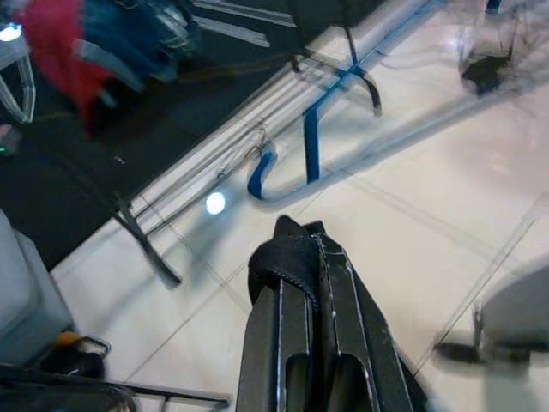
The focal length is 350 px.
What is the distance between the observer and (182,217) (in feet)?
3.87

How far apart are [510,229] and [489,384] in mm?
390

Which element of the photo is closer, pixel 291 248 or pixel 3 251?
pixel 291 248

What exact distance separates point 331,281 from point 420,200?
3.302 feet

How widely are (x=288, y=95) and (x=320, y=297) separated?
135.0 cm

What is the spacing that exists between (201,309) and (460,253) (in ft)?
2.36

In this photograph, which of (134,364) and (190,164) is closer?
(134,364)

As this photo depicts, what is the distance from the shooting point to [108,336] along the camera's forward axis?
3.268 feet

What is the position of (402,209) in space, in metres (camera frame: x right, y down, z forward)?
(0.365, 0.011, 1.001)

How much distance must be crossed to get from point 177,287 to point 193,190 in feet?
1.18

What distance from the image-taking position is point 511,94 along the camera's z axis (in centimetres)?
112.4

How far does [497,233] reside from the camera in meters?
0.90

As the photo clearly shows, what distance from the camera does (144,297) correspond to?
1.04 metres

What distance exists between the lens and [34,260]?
0.97 metres

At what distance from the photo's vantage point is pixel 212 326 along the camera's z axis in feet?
3.11

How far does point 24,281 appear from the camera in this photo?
84.6 centimetres

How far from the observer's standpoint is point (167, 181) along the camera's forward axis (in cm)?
128.2

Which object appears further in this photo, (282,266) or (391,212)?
(391,212)

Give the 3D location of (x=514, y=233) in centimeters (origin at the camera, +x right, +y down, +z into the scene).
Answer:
(61.8, 7.5, 89.4)

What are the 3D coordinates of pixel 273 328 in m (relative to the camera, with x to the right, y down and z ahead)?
(-0.001, 0.026, 0.072)

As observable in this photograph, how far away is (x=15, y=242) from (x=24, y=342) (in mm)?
265

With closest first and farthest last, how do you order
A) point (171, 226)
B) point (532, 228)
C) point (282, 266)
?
point (282, 266), point (532, 228), point (171, 226)

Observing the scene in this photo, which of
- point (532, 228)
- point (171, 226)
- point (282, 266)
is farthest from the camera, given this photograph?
point (171, 226)
